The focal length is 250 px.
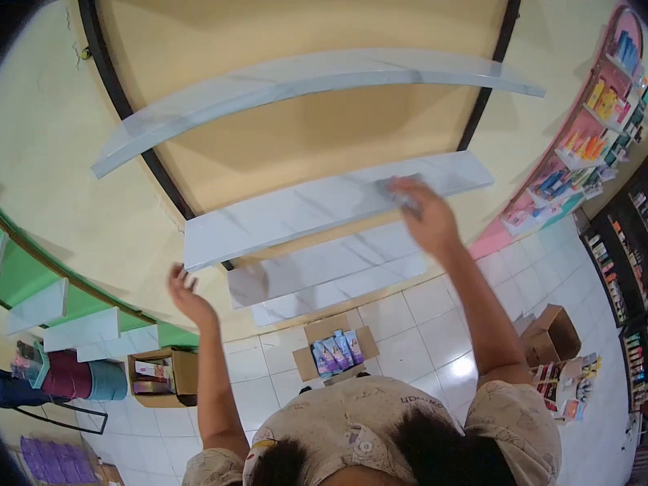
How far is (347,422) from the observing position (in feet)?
0.743

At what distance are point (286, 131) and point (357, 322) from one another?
1051 mm

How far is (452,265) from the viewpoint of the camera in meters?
0.331

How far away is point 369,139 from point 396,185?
0.336 ft

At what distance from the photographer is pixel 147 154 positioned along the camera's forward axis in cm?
28.2

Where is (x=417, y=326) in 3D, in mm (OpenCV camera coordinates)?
(545, 490, 1335)

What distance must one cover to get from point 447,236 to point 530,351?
4.437 ft

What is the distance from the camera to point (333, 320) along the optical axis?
1.179m

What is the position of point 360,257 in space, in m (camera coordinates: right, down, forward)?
(0.090, 0.036, 0.613)

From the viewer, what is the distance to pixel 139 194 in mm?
331

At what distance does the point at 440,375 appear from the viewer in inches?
45.36

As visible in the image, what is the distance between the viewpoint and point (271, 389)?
46.23 inches

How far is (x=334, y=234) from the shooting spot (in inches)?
24.69

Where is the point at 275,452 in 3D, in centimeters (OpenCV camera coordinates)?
(-5.4, 21.8, 18.9)

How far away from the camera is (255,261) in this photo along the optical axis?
0.616 m
